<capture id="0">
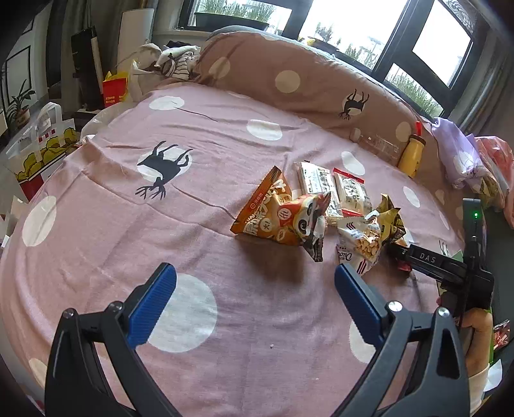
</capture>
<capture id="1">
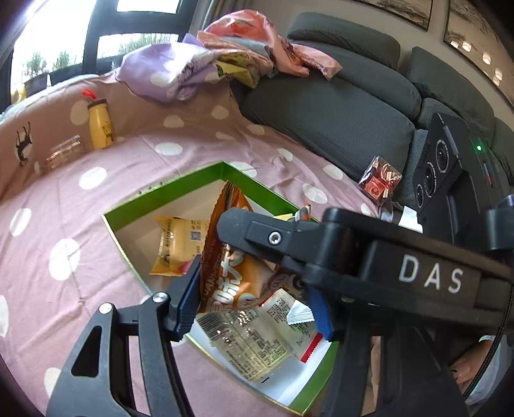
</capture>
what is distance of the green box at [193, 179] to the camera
26.8 cm

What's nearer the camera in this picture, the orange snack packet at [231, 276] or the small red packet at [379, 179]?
the orange snack packet

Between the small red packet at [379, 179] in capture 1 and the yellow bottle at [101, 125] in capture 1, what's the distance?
77.4 cm

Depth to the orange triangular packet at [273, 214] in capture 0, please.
17.3 cm

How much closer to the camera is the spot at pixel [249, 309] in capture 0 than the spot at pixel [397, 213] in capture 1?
37.5 cm

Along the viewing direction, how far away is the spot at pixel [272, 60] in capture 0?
41.3 cm

